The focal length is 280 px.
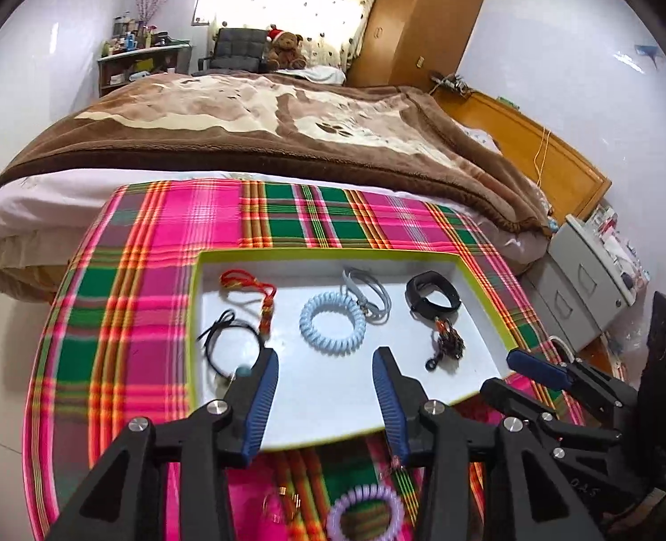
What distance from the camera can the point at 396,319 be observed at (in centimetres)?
24.7

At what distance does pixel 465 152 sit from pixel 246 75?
1.31m

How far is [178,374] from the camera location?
0.525 ft

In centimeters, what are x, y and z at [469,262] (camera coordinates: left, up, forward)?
(-19.4, 1.3, 35.6)

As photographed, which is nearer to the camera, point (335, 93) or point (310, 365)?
point (310, 365)

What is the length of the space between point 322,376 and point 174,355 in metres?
0.11

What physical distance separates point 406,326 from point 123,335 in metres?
0.24

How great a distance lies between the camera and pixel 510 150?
3.944ft

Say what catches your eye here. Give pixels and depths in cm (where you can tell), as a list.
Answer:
- purple coil bracelet (366, 519)
- brown blanket (261, 124): 68.4 cm
- light-blue coil bracelet (333, 323)
- grey cord (368, 294)
- brown bead bracelet (449, 341)
- red knotted cord (243, 280)

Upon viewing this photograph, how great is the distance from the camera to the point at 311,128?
765mm

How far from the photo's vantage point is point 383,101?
56.72 inches

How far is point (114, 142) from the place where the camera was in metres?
0.36

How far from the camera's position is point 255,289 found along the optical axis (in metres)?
0.23

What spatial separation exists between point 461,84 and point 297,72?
4.195 feet

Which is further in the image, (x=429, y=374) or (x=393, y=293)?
(x=393, y=293)

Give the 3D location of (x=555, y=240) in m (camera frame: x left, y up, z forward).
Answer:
(-0.806, 0.121, 0.746)

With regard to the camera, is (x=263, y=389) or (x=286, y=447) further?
(x=286, y=447)

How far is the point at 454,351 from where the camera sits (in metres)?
0.22
